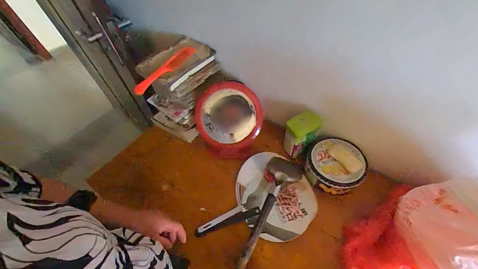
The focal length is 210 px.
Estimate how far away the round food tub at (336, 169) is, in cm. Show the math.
Opposite edges: (304, 165), (368, 165)
Physical size ≈ 17.6 cm
Size in the image = 368 - 304 = 64 px
Distance = focal length · physical size / size in the image = 210 · 17.6 / 64 = 57.8 cm
